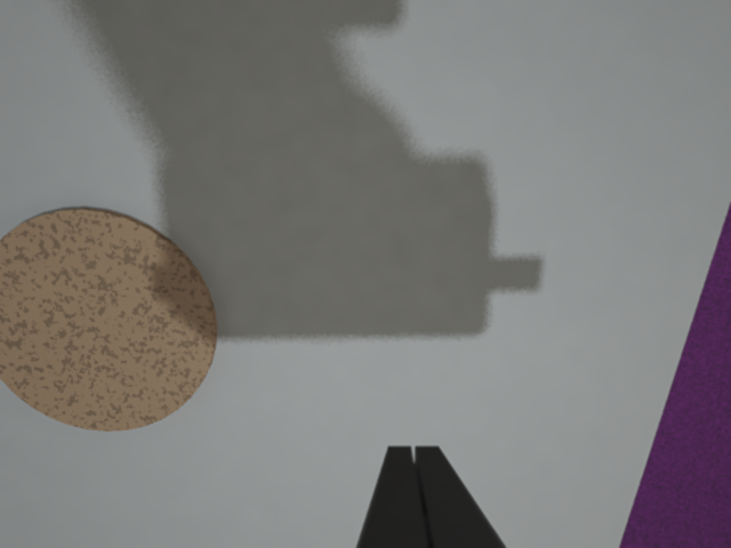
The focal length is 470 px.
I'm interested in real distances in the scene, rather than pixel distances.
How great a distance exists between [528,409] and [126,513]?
18.5cm

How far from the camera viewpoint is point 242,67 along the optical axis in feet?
0.549

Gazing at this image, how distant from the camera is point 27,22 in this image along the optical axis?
16.2 centimetres

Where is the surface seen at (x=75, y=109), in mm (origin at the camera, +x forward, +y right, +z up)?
(169, -104, 59)

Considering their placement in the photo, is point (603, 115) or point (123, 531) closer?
point (603, 115)

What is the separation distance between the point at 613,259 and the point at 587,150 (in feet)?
0.148

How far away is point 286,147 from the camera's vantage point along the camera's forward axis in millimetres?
175

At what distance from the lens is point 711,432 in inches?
44.45

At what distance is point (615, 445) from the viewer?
210 millimetres

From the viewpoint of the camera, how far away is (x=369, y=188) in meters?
0.179

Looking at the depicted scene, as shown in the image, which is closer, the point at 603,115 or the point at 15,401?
the point at 603,115

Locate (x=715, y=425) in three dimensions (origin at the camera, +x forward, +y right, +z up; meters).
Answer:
(1.125, 0.831, -0.359)

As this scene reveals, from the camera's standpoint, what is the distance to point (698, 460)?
114.9 centimetres

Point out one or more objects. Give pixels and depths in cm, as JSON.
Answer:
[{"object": "coaster", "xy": [102, 320], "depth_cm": 18.5}]

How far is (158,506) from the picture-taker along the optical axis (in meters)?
0.212

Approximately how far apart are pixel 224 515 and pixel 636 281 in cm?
20.5

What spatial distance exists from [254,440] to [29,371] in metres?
0.094
